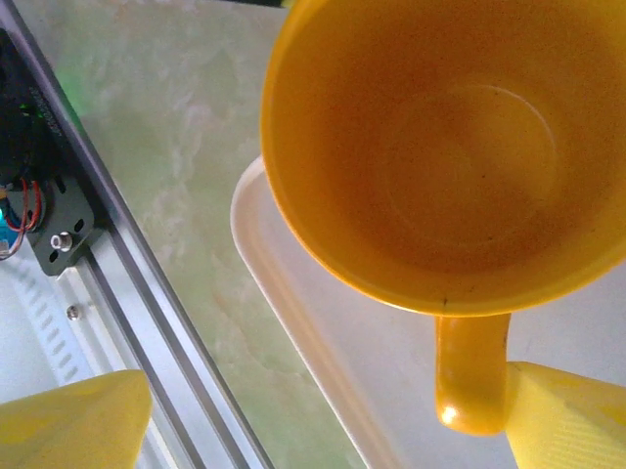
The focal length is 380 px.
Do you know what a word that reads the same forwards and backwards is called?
It is called a palindrome.
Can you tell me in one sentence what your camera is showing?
A yellow cup seen from above sits over a pale tray on a greenish marbled surface, with a metal rail and some wired hardware to the left and yellow gripper fingers at the bottom.
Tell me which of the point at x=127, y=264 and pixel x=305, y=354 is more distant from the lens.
Out of the point at x=127, y=264 and pixel x=305, y=354, the one further from the camera is the point at x=127, y=264.
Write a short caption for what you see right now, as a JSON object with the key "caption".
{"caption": "An empty yellow cup on a pale tray, viewed from above"}
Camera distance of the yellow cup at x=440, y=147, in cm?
From the lens, the yellow cup at x=440, y=147 is about 15 centimeters away.
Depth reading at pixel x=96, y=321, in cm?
The camera depth at pixel x=96, y=321 is 26 centimeters.
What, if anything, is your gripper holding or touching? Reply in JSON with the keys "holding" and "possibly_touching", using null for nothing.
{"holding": null, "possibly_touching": "the handle of the yellow cup, which is right beside the right finger"}
